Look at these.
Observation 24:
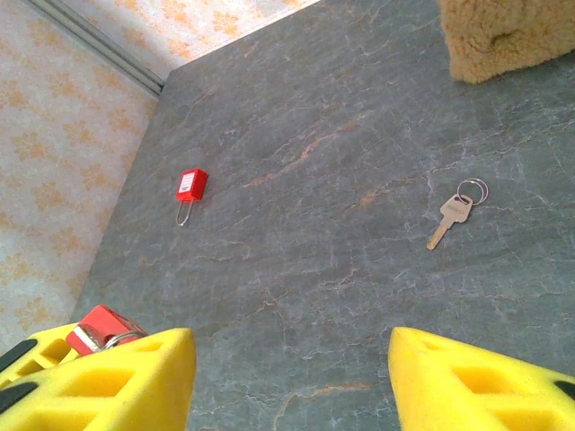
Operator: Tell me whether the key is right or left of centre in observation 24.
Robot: right
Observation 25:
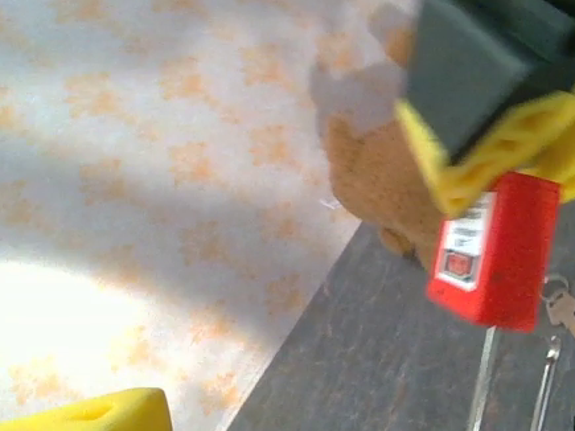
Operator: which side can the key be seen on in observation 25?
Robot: right
